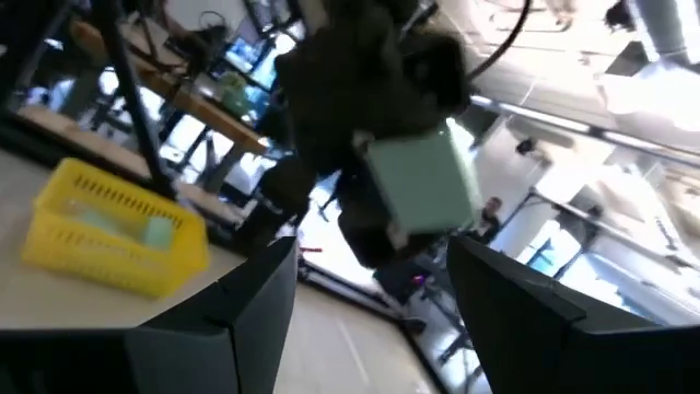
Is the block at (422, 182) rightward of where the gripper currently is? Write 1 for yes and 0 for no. 1
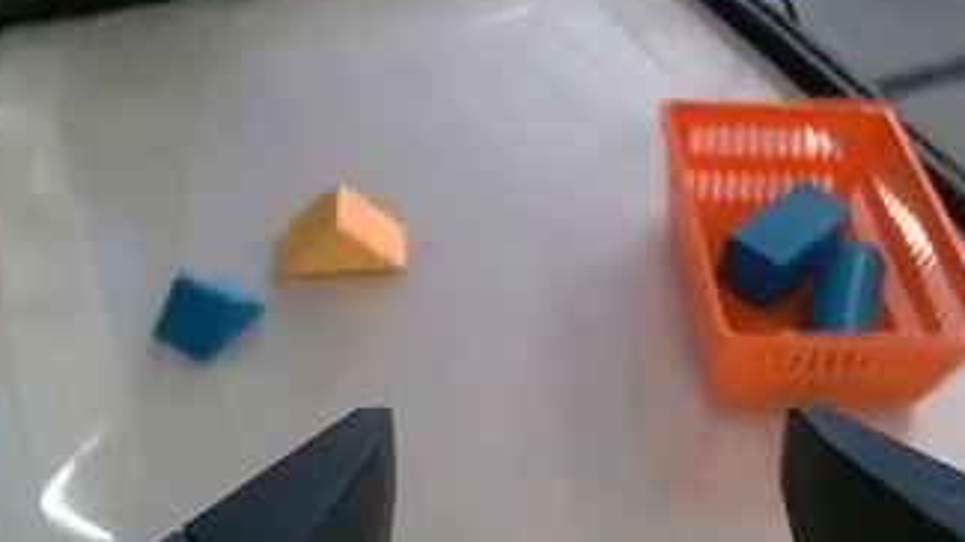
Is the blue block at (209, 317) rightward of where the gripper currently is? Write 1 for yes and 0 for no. 0
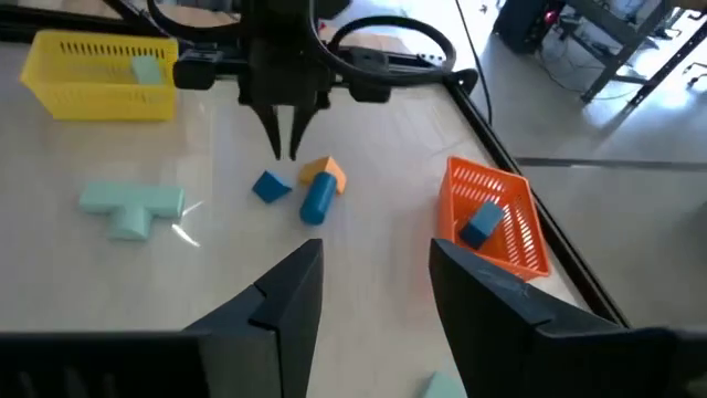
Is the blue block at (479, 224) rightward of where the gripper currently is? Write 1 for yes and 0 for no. 1
